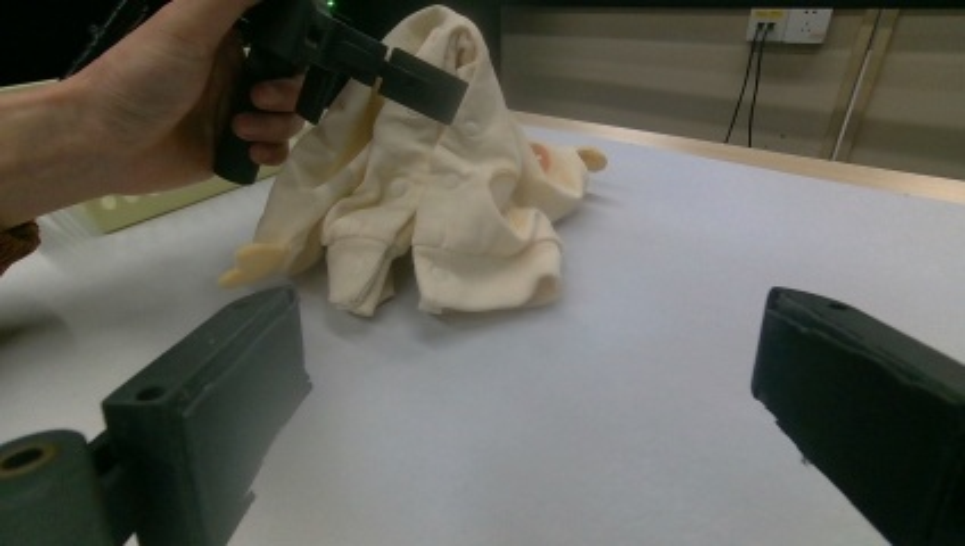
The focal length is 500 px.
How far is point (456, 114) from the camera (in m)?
0.258
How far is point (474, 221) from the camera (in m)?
0.243
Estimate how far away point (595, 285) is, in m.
0.268
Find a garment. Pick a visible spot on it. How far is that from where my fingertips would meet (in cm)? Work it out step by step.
Where the fingertips would meet: at (520, 301), depth ≈ 11.2 cm
Garment: at (397, 185), depth ≈ 26.2 cm
Forward = object depth - fingertip depth = 26.2 - 11.2 = 15.0 cm
Right of the fingertips ≈ -5.4 cm
Down from the fingertips ≈ -5.3 cm
Distance = √(forward² + right² + down²) = √(15.0² + (-5.4)² + (-5.3)²) = 16.8 cm
